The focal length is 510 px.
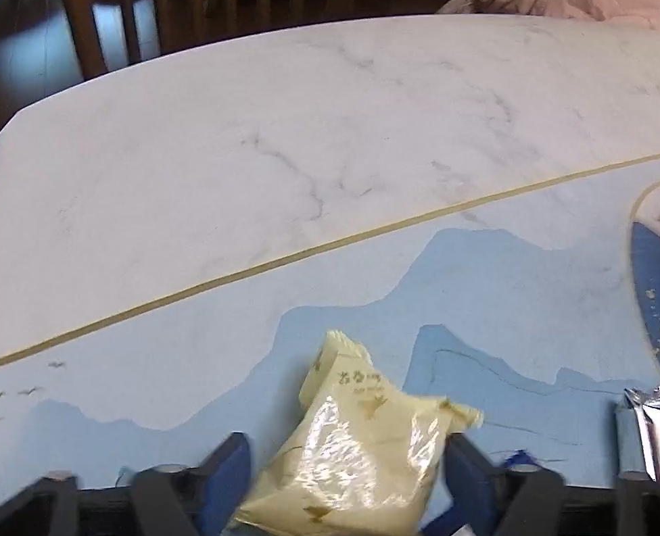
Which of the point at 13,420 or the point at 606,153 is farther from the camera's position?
the point at 606,153

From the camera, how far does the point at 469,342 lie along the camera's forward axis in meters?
0.210

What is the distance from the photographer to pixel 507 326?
0.216 m

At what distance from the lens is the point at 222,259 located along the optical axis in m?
0.219

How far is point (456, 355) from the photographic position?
0.674 feet

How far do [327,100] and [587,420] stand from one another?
8.74 inches

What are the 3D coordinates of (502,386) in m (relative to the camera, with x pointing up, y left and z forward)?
(-0.049, -0.072, 0.200)

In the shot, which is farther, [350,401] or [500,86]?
[500,86]

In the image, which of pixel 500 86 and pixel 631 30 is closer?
pixel 500 86

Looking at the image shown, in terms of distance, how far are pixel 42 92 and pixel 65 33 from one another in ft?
1.357

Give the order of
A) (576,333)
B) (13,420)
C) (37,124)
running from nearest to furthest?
(13,420) < (576,333) < (37,124)

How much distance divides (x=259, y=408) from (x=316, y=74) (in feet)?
0.699

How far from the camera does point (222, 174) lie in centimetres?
24.7

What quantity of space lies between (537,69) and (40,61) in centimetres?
180.9

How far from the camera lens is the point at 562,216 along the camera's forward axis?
0.262 m

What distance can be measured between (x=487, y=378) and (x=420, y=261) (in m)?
0.062

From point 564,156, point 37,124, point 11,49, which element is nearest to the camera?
point 37,124

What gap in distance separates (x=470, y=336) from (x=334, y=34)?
241mm

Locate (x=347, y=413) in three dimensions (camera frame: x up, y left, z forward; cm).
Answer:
(-4.1, -0.5, 14.1)

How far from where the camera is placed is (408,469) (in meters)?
0.133

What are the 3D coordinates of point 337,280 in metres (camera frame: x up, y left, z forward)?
(-0.006, -0.003, 0.219)

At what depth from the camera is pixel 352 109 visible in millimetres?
287

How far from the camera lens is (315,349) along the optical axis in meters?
0.199
